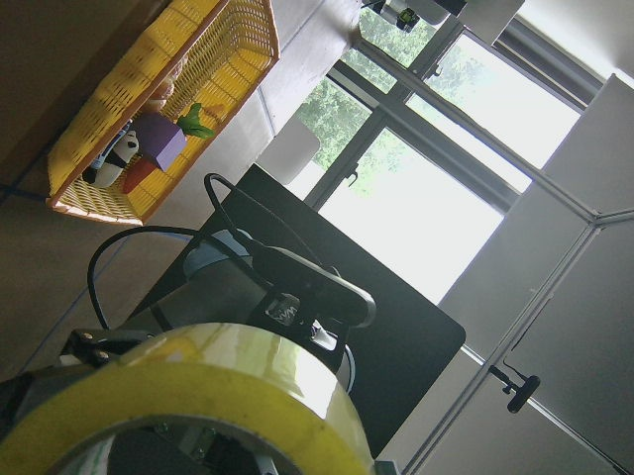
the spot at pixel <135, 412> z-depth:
0.127 meters
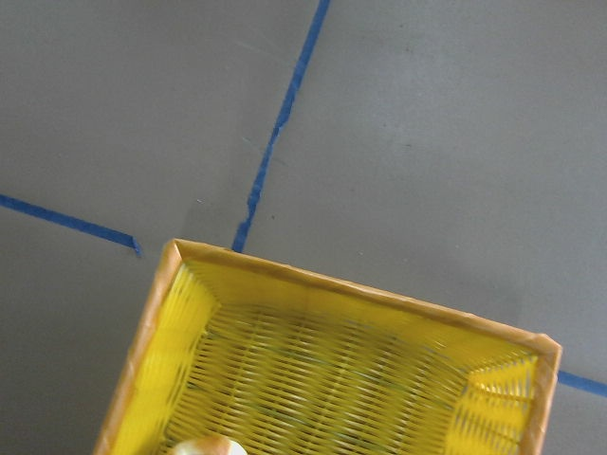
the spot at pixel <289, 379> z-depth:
0.357 meters
